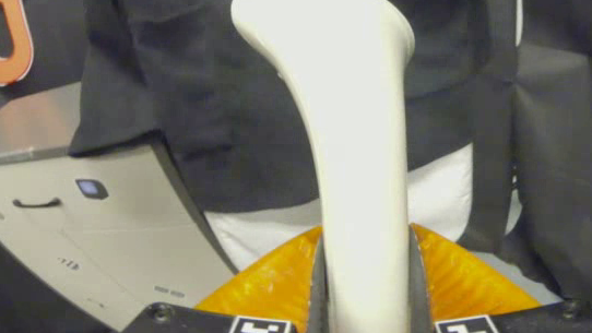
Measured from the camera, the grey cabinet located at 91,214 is 44.7 cm away.
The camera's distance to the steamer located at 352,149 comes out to 12.8 cm.
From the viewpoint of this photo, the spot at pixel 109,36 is 35.5 cm away.
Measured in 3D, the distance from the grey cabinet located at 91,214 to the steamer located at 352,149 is 46.7 cm.
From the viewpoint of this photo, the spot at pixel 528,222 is 103.1 cm away.
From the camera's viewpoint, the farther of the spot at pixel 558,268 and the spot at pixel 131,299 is the spot at pixel 558,268.
